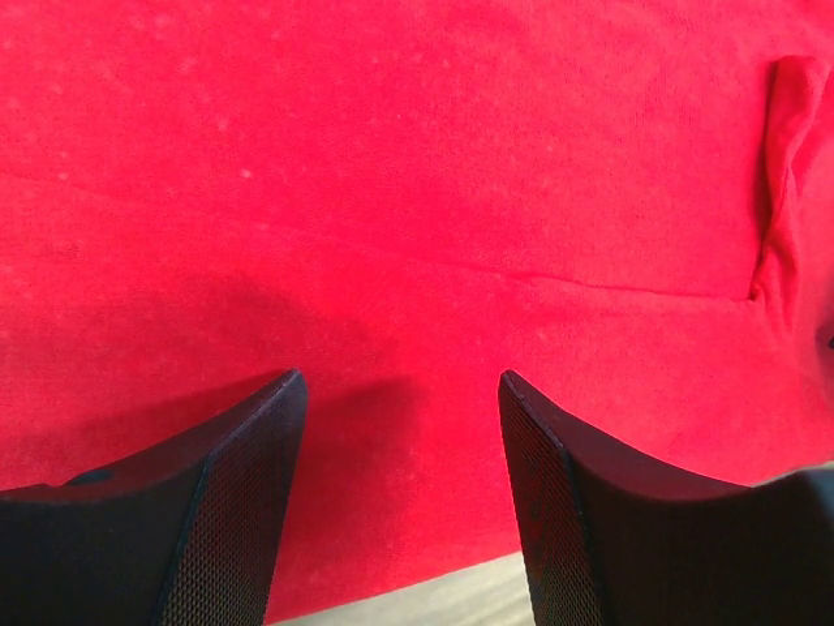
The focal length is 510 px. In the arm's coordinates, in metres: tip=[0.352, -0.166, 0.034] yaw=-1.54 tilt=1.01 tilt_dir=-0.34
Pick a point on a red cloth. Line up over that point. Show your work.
Red cloth: pixel (404, 201)
Where the gripper would land: (377, 379)
Gap right in the picture ≈ 0.009 m
Gap up in the picture ≈ 0.057 m
Picture right, in the arm's axes = (cos(yaw), sin(yaw)) = (cos(-1.54), sin(-1.54)) = (0.031, -1.000)
Picture up, in the arm's axes = (-sin(yaw), cos(yaw)) = (1.000, 0.031)
Move = gap right × picture right + gap up × picture up = 0.009 × (0.031, -1.000) + 0.057 × (1.000, 0.031) = (0.057, -0.007) m
New position = tip + move = (0.352, -0.166) + (0.057, -0.007) = (0.409, -0.173) m
Distance to move = √(0.057² + (-0.007)²) = 0.057 m
Lined up before moving (within 0.02 m)? 0.057 ≥ 0.02, so no
